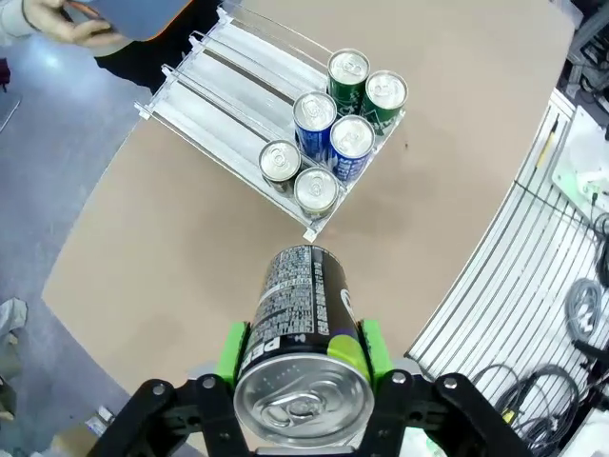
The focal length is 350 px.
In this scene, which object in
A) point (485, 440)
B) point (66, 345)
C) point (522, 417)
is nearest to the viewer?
point (485, 440)

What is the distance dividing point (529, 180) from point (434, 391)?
0.719 meters

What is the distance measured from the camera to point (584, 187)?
59.8 cm

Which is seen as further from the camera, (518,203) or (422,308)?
(518,203)

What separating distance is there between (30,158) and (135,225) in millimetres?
1702

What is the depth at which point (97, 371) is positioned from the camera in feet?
4.609

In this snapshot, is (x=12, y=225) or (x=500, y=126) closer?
(x=500, y=126)

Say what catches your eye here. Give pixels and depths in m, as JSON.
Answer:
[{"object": "lanes", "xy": [227, 85], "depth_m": 0.534}, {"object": "black Pepsi can", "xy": [296, 328], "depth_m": 0.116}]

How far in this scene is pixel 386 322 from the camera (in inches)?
19.88

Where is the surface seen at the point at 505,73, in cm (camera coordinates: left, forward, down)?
(-37.3, 51.6, -29.4)

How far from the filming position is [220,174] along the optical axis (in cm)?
53.1

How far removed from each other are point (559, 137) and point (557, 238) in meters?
0.244

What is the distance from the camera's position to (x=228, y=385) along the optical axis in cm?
10.6

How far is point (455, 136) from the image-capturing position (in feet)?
1.691

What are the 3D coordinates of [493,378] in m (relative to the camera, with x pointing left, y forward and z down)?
(-0.403, 0.613, 0.316)

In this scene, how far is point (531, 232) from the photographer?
0.630 meters

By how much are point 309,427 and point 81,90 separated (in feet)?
6.841

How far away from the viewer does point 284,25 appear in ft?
1.776
